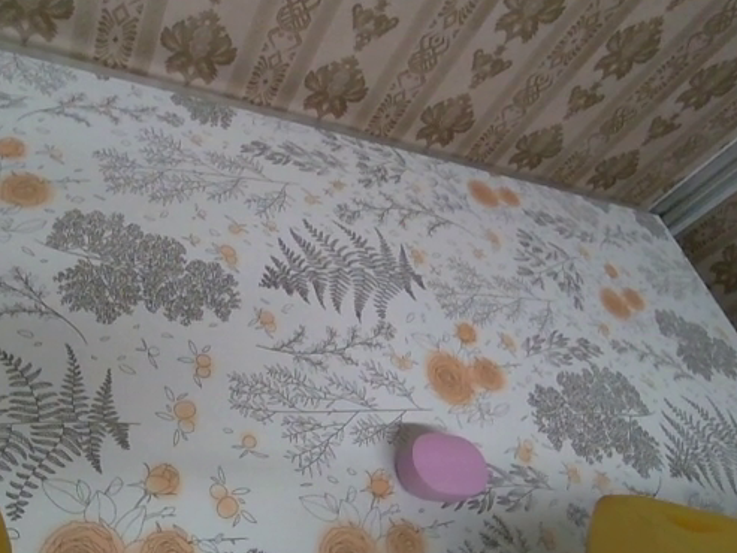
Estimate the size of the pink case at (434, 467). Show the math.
Physical size ≈ 6.1 cm
Edge pixels: (396, 467), (486, 467)
Size in the image = 486 - 396 = 90 px
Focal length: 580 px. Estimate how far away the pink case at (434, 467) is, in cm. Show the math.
Depth = focal length * physical size / size in the image = 580 * 6.1 / 90 = 39.3 cm
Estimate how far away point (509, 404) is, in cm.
46.2
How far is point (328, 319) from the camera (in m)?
0.432
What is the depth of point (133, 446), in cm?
32.0
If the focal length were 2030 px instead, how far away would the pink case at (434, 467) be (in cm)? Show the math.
Depth = focal length * physical size / size in the image = 2030 * 6.1 / 90 = 137.6 cm
